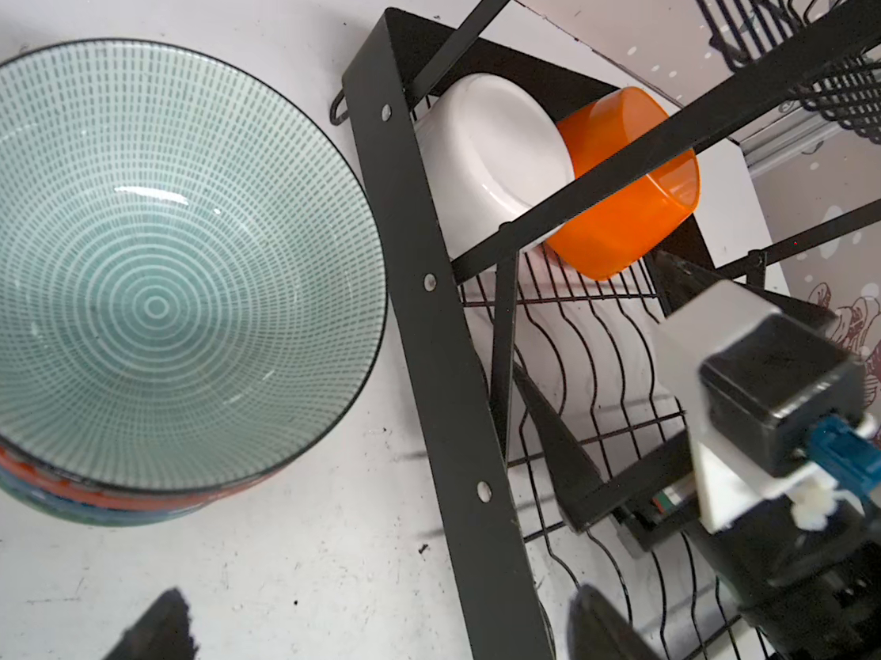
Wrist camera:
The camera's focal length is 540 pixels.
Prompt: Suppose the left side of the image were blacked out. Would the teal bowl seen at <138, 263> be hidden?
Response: Yes

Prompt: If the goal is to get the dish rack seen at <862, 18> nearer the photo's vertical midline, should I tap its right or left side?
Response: Right

